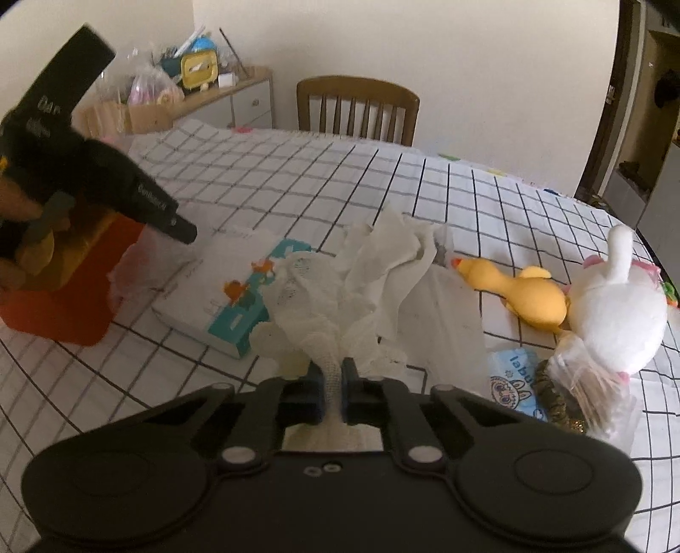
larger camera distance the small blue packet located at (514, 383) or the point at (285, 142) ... the point at (285, 142)
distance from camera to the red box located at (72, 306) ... 180 millimetres
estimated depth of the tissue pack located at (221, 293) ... 222 millimetres
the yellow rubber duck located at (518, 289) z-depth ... 229 millimetres
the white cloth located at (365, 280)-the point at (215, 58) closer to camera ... the white cloth located at (365, 280)
